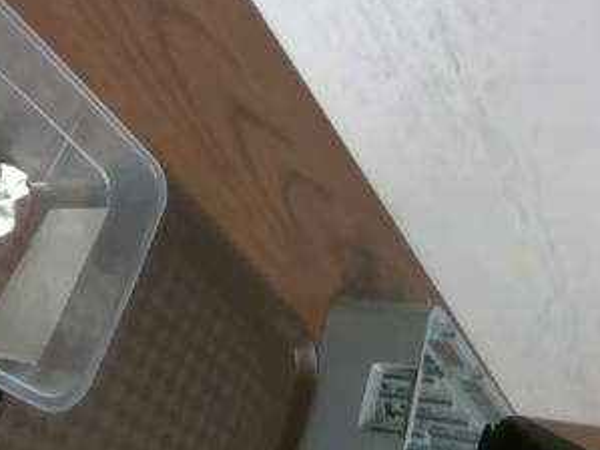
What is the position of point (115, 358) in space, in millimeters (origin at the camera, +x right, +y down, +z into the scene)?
(-122, 88, 417)

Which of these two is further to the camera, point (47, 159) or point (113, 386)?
point (113, 386)

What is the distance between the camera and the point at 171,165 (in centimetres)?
47.6

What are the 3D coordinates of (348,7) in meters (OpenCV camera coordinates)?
(0.038, -0.183, 0.565)

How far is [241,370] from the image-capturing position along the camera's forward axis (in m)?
0.536

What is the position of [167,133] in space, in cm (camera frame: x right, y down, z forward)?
(-9.9, -6.8, 47.6)

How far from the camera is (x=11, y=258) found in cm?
34.4

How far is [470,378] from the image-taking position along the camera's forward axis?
2.398 feet

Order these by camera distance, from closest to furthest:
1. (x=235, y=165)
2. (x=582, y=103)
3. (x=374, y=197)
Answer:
(x=235, y=165)
(x=582, y=103)
(x=374, y=197)

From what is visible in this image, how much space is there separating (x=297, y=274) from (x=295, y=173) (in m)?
0.094

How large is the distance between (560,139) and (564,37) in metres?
0.117

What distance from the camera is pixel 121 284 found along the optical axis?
0.301 m

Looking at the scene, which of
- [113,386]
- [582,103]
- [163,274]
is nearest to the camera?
[113,386]

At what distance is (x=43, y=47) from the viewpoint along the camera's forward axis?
26.5cm

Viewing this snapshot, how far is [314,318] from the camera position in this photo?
2.102 feet

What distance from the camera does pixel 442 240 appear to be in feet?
2.685

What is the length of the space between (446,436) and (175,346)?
389 mm

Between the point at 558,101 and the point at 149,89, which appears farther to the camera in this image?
the point at 558,101

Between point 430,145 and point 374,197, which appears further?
point 374,197

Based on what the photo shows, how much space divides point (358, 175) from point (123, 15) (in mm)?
359

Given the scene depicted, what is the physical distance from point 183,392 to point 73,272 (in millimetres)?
186

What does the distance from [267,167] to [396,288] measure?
28.6 centimetres

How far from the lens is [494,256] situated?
32.24 inches
